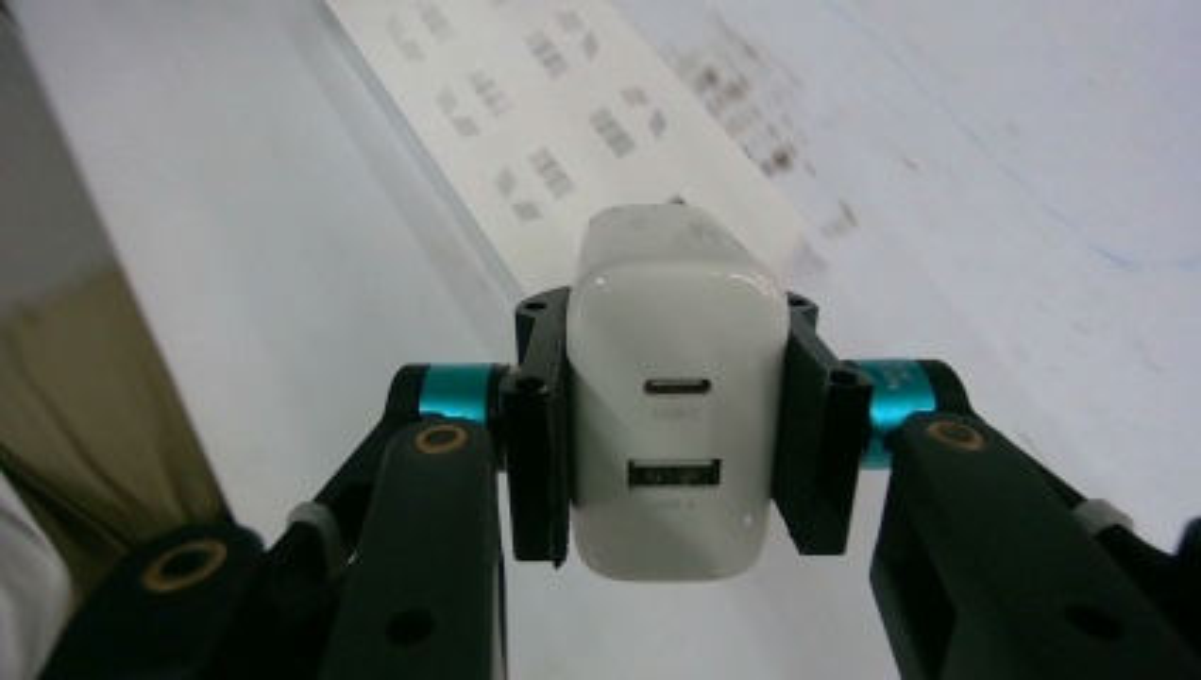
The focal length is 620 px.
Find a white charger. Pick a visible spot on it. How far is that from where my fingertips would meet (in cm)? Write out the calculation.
Where the fingertips would meet: at (648, 375), depth: about 11.2 cm
White charger: at (678, 307), depth: about 8.8 cm
Ahead = object depth - fingertip depth = 8.8 - 11.2 = -2.4 cm
Right of the fingertips: about 0.2 cm
Down from the fingertips: about -1.1 cm
Total distance = sqrt(ahead^2 + right^2 + down^2) = sqrt((-2.4)^2 + 0.2^2 + (-1.1)^2) = 2.6 cm
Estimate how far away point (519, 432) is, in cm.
8.2
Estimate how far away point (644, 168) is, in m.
0.205
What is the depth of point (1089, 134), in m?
0.220
